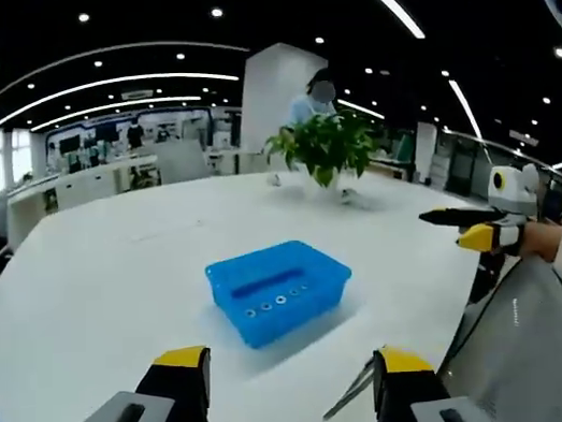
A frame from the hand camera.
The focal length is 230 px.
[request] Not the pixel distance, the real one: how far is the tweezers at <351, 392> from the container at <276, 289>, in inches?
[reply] roughly 7.5 in
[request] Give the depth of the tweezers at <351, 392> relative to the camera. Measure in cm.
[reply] roughly 16.5 cm
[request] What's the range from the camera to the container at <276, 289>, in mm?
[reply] roughly 327 mm
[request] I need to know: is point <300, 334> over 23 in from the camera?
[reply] no
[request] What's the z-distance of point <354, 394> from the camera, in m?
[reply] roughly 0.162 m
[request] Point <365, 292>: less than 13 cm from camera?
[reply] no
